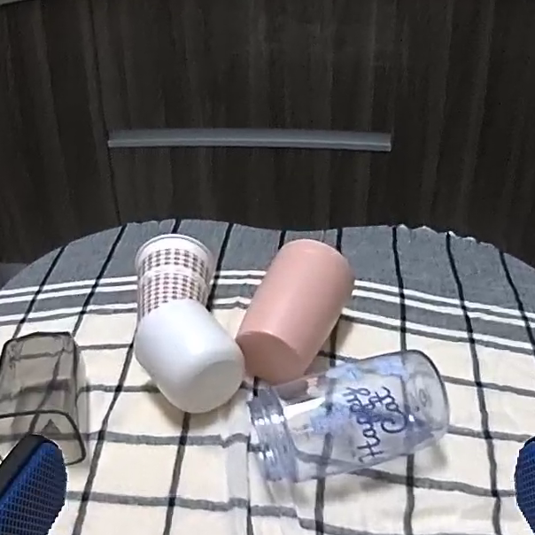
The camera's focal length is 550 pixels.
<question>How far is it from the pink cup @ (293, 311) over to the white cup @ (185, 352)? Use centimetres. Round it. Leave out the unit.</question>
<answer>9</answer>
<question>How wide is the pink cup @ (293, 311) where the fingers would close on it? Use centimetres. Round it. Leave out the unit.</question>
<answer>7</answer>
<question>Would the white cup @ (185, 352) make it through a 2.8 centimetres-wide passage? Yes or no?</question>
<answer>no</answer>
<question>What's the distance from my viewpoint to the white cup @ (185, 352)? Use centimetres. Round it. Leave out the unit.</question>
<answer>38</answer>
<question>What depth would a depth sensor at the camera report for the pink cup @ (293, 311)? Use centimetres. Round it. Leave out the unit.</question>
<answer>41</answer>
